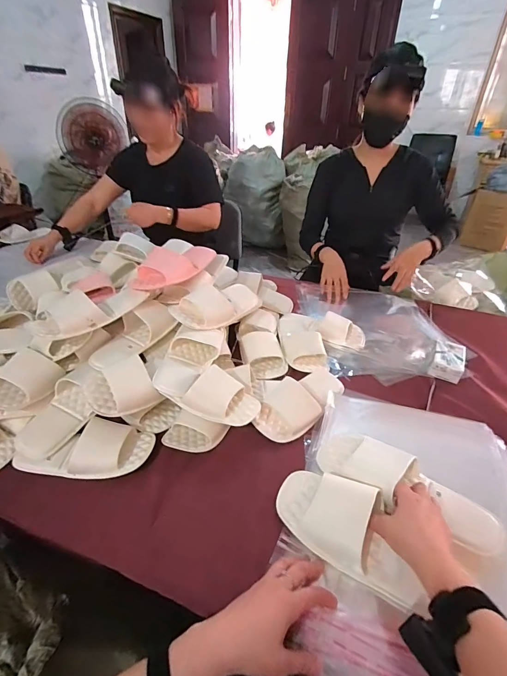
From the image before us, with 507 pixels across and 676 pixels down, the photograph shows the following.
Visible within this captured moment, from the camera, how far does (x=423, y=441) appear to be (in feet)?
2.14

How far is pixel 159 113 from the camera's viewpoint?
3.990ft

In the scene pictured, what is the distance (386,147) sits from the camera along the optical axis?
1.19 metres

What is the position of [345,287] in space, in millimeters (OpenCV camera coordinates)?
(308, -169, 1141)

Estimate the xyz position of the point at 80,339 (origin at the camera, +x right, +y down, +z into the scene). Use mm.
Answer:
(-359, 2, 709)

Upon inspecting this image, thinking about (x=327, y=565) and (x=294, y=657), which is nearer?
(x=294, y=657)

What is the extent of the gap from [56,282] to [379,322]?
107.4 cm

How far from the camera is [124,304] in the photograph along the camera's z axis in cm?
73.5

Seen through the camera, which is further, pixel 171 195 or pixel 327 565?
pixel 171 195

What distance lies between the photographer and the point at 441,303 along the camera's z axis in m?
1.19

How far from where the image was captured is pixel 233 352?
851 mm

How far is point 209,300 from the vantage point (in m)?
0.78

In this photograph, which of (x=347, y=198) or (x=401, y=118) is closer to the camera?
(x=401, y=118)

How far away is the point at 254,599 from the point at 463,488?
0.40 meters

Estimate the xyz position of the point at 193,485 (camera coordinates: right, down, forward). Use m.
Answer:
(-0.101, 0.247, 0.572)

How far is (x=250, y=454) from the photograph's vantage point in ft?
2.02

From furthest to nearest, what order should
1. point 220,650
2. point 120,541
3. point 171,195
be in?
point 171,195 > point 120,541 > point 220,650

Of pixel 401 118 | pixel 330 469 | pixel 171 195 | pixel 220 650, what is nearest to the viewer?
pixel 220 650

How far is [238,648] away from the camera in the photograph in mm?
348

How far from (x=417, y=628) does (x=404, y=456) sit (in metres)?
0.23

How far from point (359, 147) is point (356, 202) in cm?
18.6

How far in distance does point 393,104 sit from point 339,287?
56.7cm

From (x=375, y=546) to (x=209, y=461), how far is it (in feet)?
0.95
